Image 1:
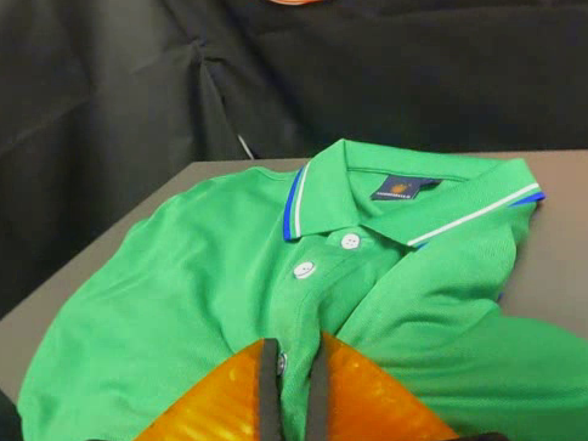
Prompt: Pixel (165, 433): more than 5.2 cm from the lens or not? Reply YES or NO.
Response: YES.

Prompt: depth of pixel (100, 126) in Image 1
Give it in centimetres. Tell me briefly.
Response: About 72 cm.

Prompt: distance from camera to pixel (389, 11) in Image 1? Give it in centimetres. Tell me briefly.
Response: Maybe 63 cm.

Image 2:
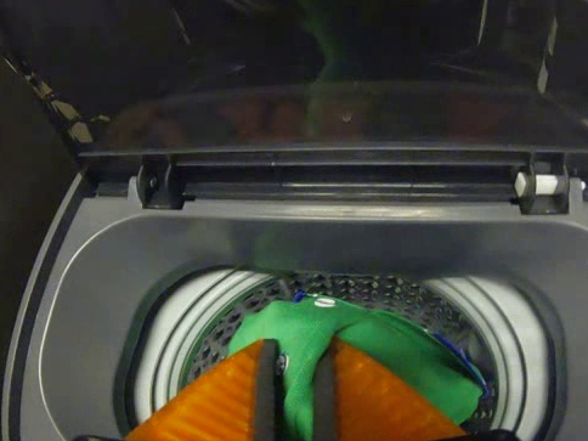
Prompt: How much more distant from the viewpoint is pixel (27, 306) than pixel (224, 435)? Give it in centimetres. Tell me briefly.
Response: By about 11 cm.

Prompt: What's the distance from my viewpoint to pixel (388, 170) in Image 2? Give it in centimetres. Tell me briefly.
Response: Estimated at 22 cm.

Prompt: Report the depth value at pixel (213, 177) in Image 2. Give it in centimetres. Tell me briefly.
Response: Close to 25 cm.

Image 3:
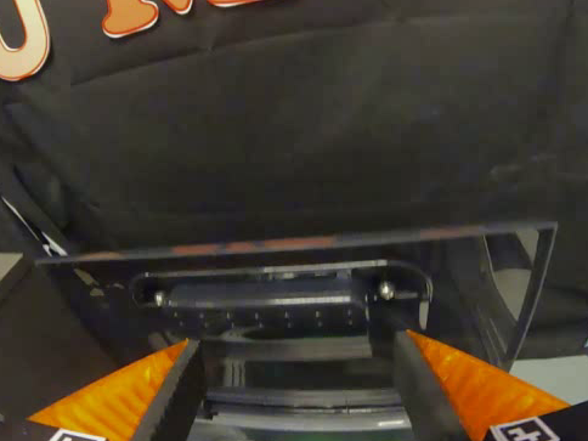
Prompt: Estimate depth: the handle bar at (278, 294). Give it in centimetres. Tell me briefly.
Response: 23 cm.

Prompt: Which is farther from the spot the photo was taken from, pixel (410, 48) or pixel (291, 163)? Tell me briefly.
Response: Pixel (291, 163) is further away.

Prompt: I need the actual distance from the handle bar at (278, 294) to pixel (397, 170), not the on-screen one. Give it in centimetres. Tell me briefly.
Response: Roughly 55 cm in a straight line.

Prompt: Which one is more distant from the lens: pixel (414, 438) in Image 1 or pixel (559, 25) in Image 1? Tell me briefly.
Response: Pixel (559, 25) in Image 1, by depth.

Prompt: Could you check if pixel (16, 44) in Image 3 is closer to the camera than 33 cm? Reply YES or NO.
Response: NO.

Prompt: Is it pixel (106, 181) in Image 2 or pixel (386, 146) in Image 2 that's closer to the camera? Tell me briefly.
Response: Pixel (386, 146) in Image 2 is in front.

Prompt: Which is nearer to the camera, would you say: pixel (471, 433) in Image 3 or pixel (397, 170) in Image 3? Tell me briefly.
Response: Pixel (471, 433) in Image 3.

